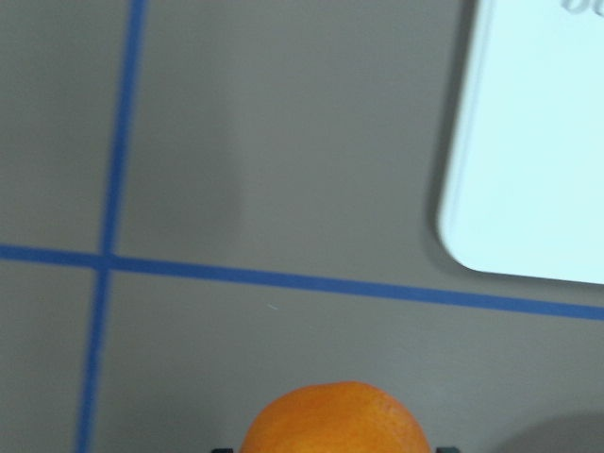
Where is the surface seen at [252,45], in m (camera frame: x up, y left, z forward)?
(0.120, 0.033, 0.287)

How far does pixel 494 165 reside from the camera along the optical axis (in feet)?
0.991

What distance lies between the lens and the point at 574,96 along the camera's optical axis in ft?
1.000

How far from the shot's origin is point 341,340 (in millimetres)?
309

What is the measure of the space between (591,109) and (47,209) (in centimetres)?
37.6

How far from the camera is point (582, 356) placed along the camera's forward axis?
12.79 inches

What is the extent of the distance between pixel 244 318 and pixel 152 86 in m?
0.166

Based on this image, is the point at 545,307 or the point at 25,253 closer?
the point at 25,253

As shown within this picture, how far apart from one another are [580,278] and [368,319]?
0.513 ft

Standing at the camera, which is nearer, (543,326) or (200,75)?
(200,75)

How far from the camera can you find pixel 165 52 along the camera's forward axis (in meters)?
0.284

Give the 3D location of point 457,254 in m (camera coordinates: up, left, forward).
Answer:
(-0.018, -0.108, 0.305)

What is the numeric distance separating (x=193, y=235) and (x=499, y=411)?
256 mm

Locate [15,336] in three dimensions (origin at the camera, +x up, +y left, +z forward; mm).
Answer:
(-72, 192, 292)

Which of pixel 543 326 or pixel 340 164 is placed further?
pixel 543 326

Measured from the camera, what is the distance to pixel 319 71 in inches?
11.49

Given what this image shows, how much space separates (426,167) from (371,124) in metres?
0.048

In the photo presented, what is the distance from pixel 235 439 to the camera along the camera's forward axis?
0.308 meters

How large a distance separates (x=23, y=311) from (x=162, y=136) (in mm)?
149

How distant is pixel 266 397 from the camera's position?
30.8 cm

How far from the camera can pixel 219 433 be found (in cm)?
30.8
